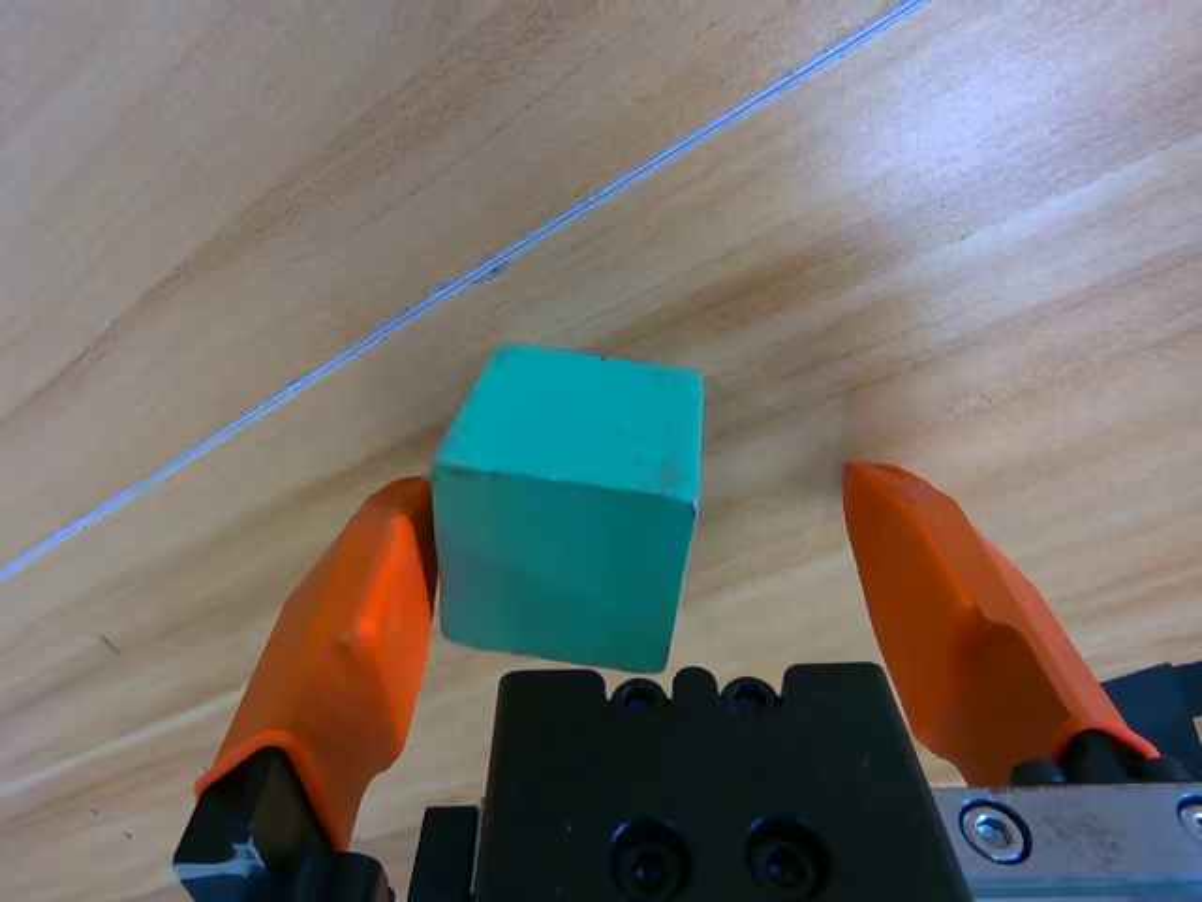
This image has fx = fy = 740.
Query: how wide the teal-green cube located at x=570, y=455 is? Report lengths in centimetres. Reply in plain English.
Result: The teal-green cube located at x=570, y=455 measures 3.9 centimetres across.
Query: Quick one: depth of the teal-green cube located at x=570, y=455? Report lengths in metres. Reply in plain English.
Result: The teal-green cube located at x=570, y=455 is at a depth of 0.113 metres.
